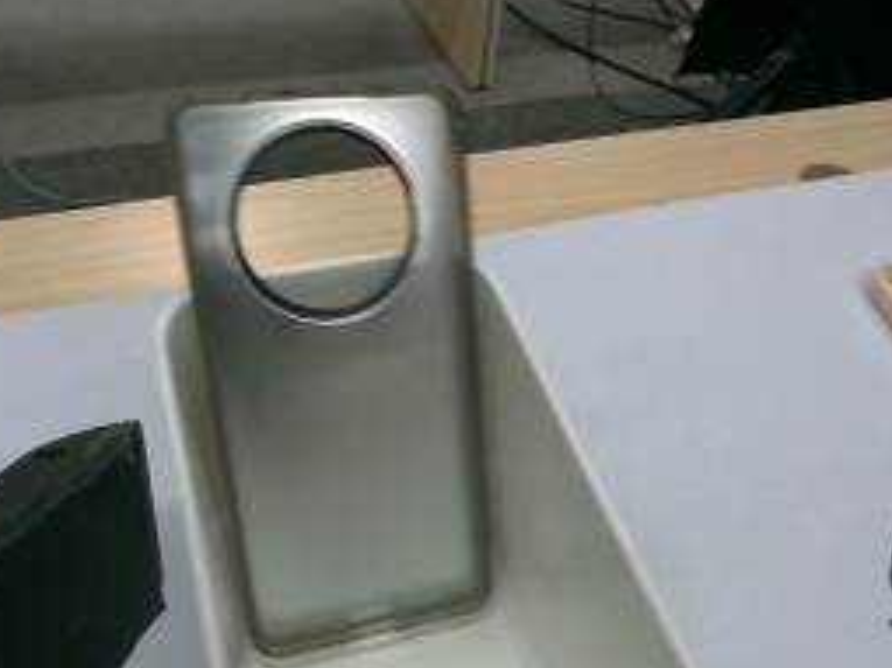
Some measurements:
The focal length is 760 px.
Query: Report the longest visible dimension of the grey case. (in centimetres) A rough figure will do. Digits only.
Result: 17
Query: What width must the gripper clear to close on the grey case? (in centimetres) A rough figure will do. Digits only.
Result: 8
